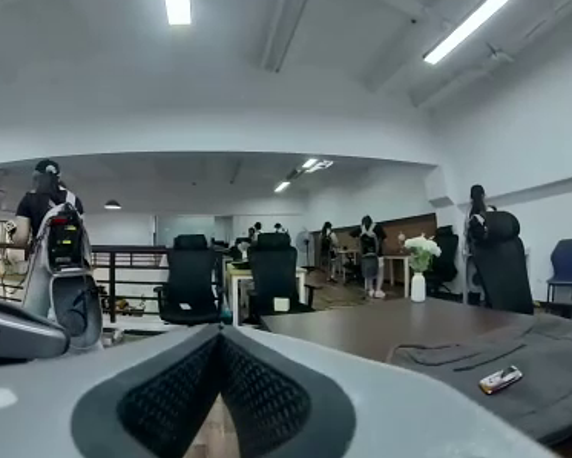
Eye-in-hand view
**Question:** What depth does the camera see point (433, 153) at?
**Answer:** roughly 354.6 centimetres

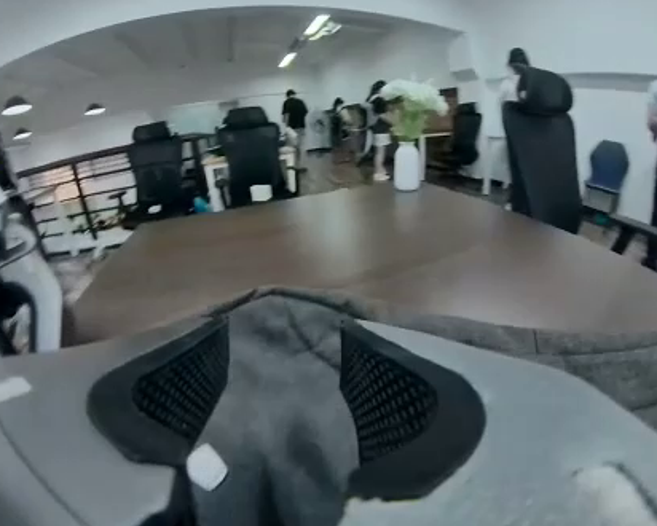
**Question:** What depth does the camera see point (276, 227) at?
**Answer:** roughly 45.4 centimetres

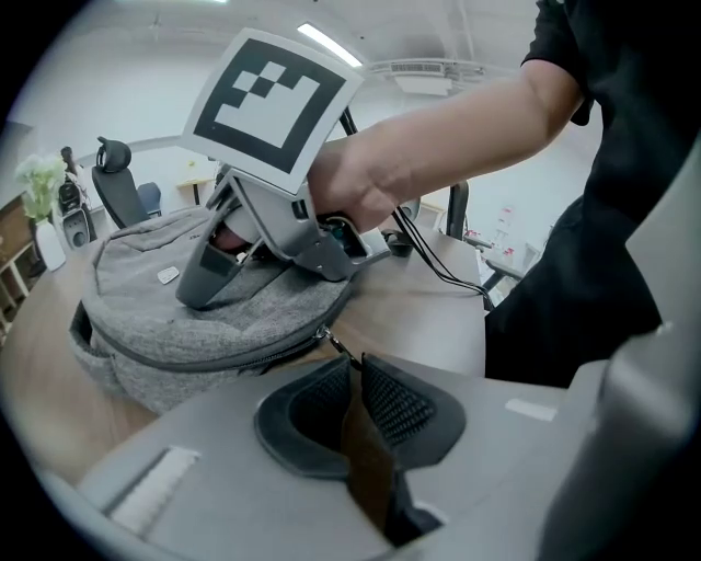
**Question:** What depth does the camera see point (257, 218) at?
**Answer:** roughly 9.5 centimetres

